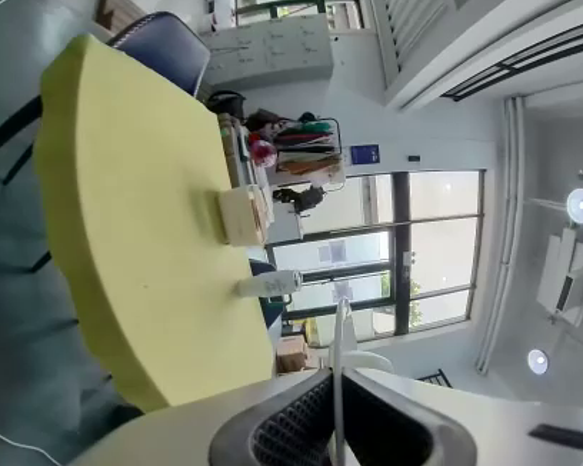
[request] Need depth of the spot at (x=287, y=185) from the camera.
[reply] 345.1 cm.
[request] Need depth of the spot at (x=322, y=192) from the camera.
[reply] 310.5 cm.
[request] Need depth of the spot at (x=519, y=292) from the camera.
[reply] 307.4 cm.
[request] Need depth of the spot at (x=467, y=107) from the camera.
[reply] 282.9 cm.
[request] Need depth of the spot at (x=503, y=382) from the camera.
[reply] 290.1 cm.
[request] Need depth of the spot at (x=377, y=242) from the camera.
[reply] 383.3 cm.
